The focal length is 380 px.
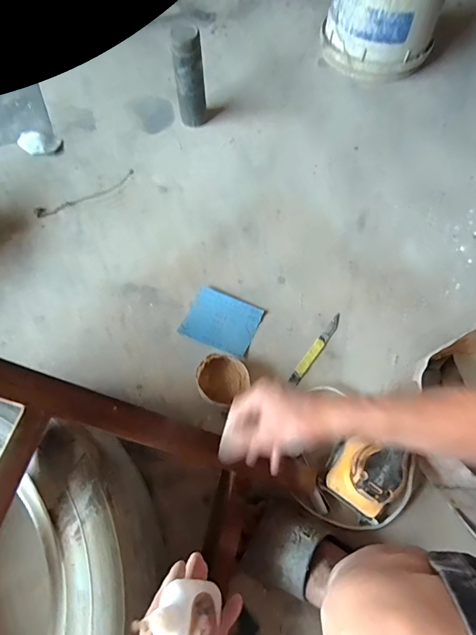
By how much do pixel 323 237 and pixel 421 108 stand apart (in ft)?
1.73

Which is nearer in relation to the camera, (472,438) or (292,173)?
(472,438)

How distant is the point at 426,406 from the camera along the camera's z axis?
0.35 meters

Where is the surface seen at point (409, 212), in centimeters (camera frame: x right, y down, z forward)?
(38.8, -23.7, 85.2)

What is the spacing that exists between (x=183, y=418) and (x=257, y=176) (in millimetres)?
584

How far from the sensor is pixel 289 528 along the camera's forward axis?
1.820ft

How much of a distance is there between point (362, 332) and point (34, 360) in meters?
0.62

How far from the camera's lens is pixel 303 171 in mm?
903

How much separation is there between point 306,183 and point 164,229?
35.0 centimetres

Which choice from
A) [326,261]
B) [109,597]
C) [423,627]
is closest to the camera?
[423,627]

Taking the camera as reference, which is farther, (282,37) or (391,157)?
(282,37)

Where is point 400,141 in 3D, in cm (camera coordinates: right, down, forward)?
(41.4, -45.0, 96.3)

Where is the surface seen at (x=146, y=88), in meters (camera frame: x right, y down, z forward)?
(-0.252, -0.630, 1.037)

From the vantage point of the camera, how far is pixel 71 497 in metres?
0.42

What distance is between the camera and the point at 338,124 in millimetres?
971

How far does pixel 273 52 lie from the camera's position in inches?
42.04

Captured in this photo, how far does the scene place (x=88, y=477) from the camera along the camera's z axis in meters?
0.43

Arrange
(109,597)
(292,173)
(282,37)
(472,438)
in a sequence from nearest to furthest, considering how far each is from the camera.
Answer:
(472,438) → (109,597) → (292,173) → (282,37)

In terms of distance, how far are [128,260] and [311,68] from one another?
2.505 ft

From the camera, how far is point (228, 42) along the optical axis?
3.674 ft

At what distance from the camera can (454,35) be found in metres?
1.17

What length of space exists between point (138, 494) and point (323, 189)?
0.73 m

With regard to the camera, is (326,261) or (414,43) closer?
(326,261)
